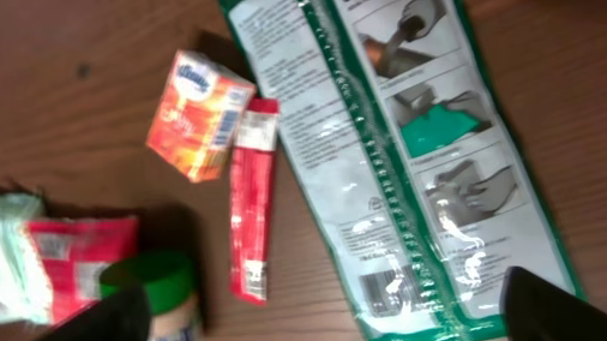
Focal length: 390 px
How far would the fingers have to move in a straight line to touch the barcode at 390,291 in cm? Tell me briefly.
Estimated at 17.1 centimeters.
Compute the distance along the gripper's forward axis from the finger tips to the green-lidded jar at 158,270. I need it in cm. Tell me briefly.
Something like 15.0 centimeters.
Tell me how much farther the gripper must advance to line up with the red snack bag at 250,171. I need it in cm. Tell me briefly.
It's 16.9 centimeters.
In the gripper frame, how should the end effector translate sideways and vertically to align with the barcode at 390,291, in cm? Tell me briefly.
Shift 4.7 centimeters to the right and 10.8 centimeters down.
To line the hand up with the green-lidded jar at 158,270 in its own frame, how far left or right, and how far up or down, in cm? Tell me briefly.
Move 11.5 centimeters to the left and 11.4 centimeters down.
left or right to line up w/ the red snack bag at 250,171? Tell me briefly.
Left, as far as I can tell.
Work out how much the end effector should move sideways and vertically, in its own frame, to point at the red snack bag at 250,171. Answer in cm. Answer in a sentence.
The gripper should go 4.7 centimeters to the left and 4.4 centimeters down.
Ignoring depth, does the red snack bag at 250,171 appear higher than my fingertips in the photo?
Yes.
